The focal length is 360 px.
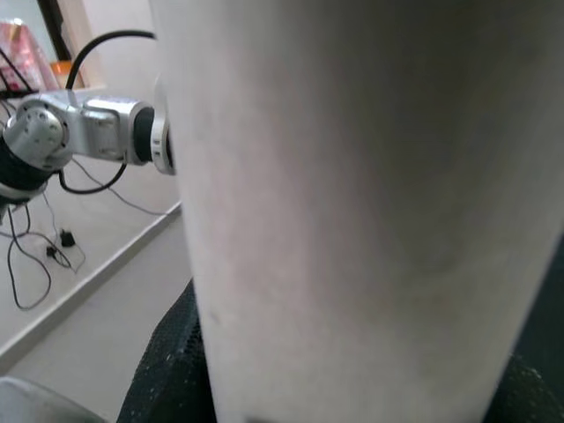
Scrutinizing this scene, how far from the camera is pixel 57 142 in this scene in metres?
0.319

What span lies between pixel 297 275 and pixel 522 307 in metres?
0.040

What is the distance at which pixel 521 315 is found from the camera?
6.3cm

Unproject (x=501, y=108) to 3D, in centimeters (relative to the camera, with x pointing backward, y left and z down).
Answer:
(-4.4, -2.8, -1.3)

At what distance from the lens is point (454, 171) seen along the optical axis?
4.7cm

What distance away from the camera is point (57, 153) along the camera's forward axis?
32.9 cm

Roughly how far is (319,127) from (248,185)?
0.014m

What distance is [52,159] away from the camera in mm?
333

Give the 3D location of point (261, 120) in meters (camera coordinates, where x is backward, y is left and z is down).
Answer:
(-0.049, 0.003, -0.012)

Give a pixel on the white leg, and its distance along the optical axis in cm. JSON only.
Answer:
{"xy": [370, 202], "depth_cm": 5.0}

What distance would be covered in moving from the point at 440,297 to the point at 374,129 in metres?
0.029

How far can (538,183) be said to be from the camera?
0.050 meters

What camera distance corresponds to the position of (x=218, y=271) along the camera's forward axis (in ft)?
0.201

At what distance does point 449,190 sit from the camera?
0.048 meters

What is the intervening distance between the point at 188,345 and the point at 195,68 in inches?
1.86
